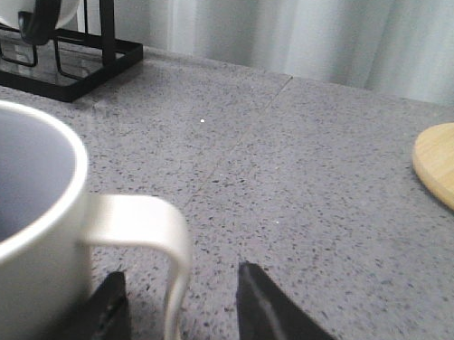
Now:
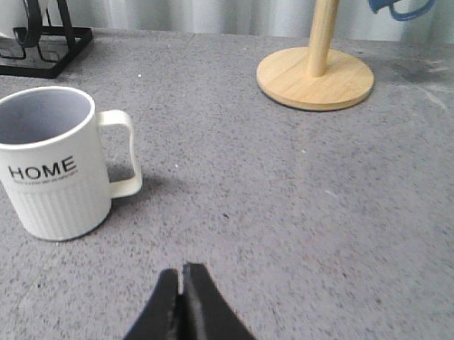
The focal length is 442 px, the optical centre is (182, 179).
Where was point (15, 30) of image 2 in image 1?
[21, 15]
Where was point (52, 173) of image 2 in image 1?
out of view
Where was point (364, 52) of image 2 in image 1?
out of view
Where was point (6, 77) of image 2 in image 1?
[1, 88]
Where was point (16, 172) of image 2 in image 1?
out of view
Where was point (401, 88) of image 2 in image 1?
out of view
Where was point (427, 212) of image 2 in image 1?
out of view
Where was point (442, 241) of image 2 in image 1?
out of view
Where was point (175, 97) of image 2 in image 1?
[260, 168]
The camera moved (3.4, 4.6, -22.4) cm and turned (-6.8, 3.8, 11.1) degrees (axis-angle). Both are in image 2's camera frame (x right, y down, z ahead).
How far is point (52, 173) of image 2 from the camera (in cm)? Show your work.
In image 1: out of view, so can't triangulate
Depth ≈ 30.1 cm
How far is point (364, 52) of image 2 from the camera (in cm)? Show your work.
In image 1: out of view, so can't triangulate
Depth ≈ 56.6 cm
